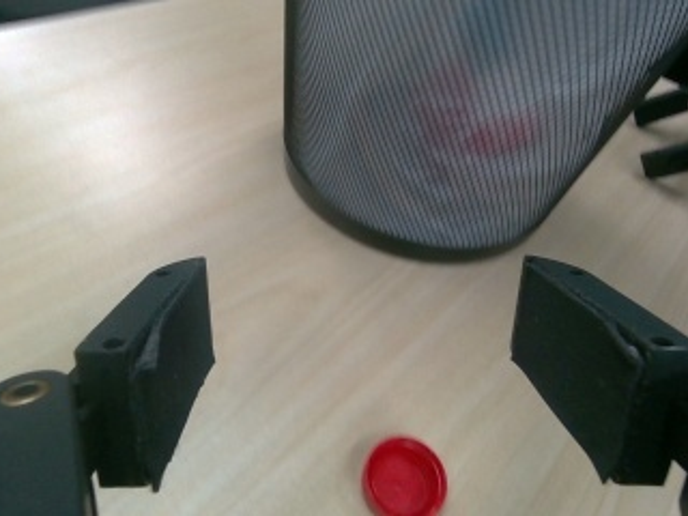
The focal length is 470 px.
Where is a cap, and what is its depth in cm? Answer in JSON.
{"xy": [407, 476], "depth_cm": 19.0}
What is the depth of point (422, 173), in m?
0.23
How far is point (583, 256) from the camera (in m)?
0.30
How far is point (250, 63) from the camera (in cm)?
39.9
